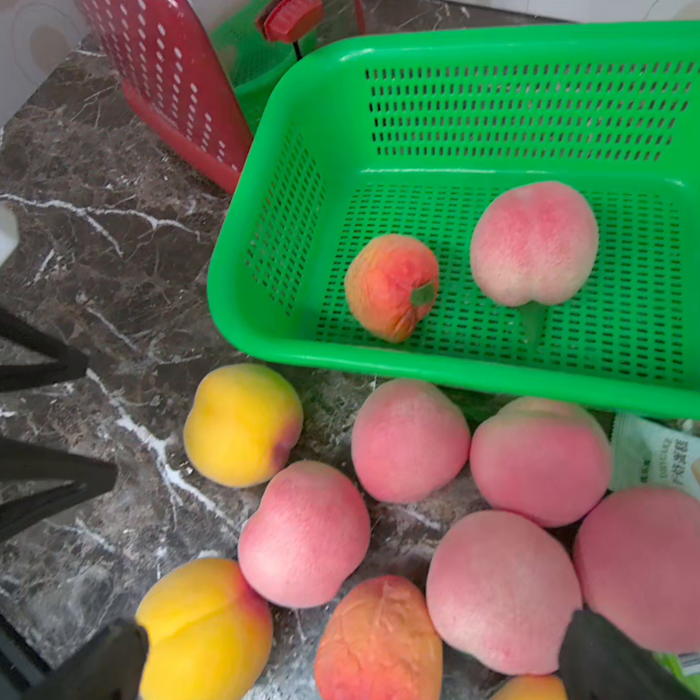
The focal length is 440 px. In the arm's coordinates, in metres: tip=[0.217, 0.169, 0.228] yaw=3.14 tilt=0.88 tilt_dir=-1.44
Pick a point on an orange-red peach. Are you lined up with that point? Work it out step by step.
Orange-red peach: pixel (379, 658)
Spot straight below the gripper: (407, 608)
Offset right in the picture ≈ -0.015 m
Offset up in the picture ≈ -0.022 m
Picture right, in the arm's axes = (cos(yaw), sin(yaw)) = (cos(3.14), sin(3.14)) = (-1.000, 0.002)
Picture up, in the arm's axes = (-sin(yaw), cos(yaw)) = (-0.002, -1.000)
Move = offset right × picture right + offset up × picture up = -0.015 × (-1.000, 0.002) + (-0.022) × (-0.002, -1.000) = (0.015, 0.022) m
Target = tip + move = (0.217, 0.169) + (0.015, 0.022) = (0.232, 0.191) m
Distance to move = √(0.015² + 0.022²) = 0.027 m
Lined up (within 0.02 m)? 0.027 ≥ 0.02, so no
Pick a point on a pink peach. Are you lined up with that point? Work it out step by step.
Pink peach: pixel (652, 558)
Spot straight below the gripper: (407, 608)
Offset right in the picture ≈ 0.122 m
Offset up in the picture ≈ 0.022 m
Picture right, in the arm's axes = (cos(yaw), sin(yaw)) = (cos(3.14), sin(3.14)) = (-1.000, 0.002)
Picture up, in the arm's axes = (-sin(yaw), cos(yaw)) = (-0.002, -1.000)
Move = offset right × picture right + offset up × picture up = 0.122 × (-1.000, 0.002) + 0.022 × (-0.002, -1.000) = (-0.122, -0.022) m
Target = tip + move = (0.217, 0.169) + (-0.122, -0.022) = (0.095, 0.147) m
Distance to move = √((-0.122)² + (-0.022)²) = 0.124 m
Lined up (within 0.02 m)? 0.124 ≥ 0.02, so no
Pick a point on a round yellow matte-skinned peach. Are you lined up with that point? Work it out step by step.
Round yellow matte-skinned peach: pixel (204, 617)
Spot straight below the gripper: (407, 608)
Offset right in the picture ≈ -0.114 m
Offset up in the picture ≈ -0.006 m
Picture right, in the arm's axes = (cos(yaw), sin(yaw)) = (cos(3.14), sin(3.14)) = (-1.000, 0.002)
Picture up, in the arm's axes = (-sin(yaw), cos(yaw)) = (-0.002, -1.000)
Move = offset right × picture right + offset up × picture up = -0.114 × (-1.000, 0.002) + (-0.006) × (-0.002, -1.000) = (0.114, 0.006) m
Target = tip + move = (0.217, 0.169) + (0.114, 0.006) = (0.331, 0.175) m
Distance to move = √(0.114² + 0.006²) = 0.114 m
Lined up (within 0.02 m)? 0.114 ≥ 0.02, so no
